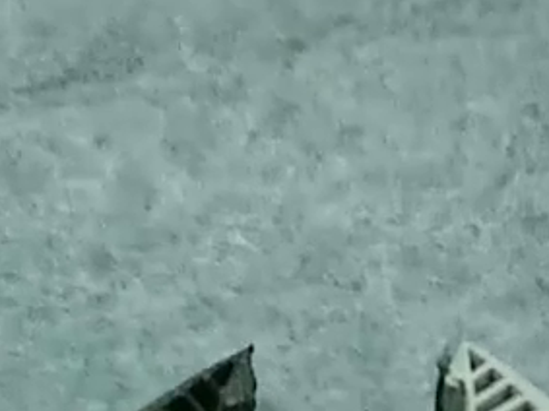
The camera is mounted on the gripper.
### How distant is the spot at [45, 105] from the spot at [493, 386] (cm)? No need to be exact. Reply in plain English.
The spot at [45, 105] lies at a distance from the spot at [493, 386] of about 14 cm.

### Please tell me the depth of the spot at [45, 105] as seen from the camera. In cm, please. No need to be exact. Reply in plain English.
Measured from the camera, the spot at [45, 105] is 21 cm away.

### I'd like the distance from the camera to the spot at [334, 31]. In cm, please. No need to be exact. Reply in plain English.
The spot at [334, 31] is at a depth of 19 cm.

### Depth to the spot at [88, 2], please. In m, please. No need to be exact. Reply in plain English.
The spot at [88, 2] is at a depth of 0.22 m.

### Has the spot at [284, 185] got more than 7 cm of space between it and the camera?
Yes

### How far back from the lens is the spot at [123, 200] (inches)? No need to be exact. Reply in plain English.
The z-distance from the camera to the spot at [123, 200] is 8 in.

